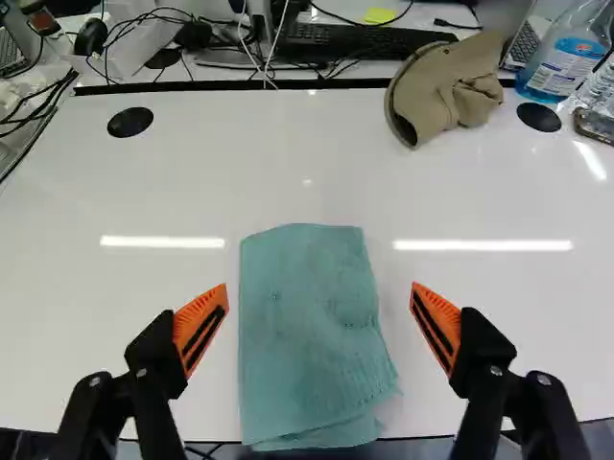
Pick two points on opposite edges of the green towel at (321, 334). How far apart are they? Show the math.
True size ~ 16.1 cm
Edge pixels: (239, 339), (379, 332)
Size in pixels = sqrt((379 - 239)**2 + (339 - 332)**2) = 140 px
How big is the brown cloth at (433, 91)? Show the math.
True size ~ 24.3 cm
Edge pixels: (384, 110), (496, 69)
Size in pixels = sqrt((496 - 384)**2 + (110 - 69)**2) = 119 px
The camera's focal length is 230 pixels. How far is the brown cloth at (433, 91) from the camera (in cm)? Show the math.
Depth = focal length * true size / size in pixels = 230 * 24.3 / 119 = 47.0 cm
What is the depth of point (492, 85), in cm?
42.1
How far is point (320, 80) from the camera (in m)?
0.49
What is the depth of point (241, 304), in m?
0.28
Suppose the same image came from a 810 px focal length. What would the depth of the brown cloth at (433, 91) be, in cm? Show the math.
Depth = focal length * true size / size in pixels = 810 * 24.3 / 119 = 165.4 cm
